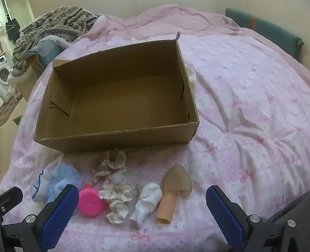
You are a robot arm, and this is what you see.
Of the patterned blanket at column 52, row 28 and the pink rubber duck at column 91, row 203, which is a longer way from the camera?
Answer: the patterned blanket
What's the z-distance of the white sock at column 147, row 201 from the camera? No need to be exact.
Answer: 184 mm
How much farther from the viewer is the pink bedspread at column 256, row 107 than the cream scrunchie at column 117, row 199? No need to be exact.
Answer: 129 mm
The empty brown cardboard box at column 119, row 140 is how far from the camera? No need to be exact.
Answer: 232 mm
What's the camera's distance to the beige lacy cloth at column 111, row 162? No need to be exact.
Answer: 239 mm
